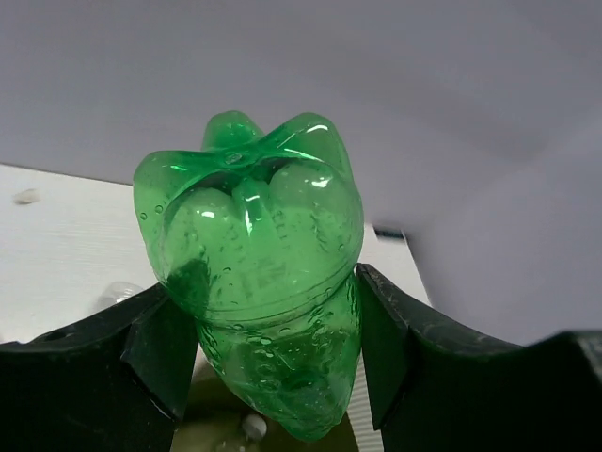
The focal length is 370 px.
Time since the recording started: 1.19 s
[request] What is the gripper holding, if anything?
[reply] The gripper is holding a green plastic bottle.
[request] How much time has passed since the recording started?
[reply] 1.19 seconds have passed since the recording started.
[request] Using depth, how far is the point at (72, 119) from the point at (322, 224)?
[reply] ~50.6 cm.
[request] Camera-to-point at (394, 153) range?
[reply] ~69.7 cm.
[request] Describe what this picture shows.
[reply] A see-through green plastic bottle is held between two black gripper fingers, with a white surface and a plain grey area behind it.
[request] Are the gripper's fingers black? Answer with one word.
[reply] Yes
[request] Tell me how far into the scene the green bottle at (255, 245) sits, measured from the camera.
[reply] ~9.4 cm.
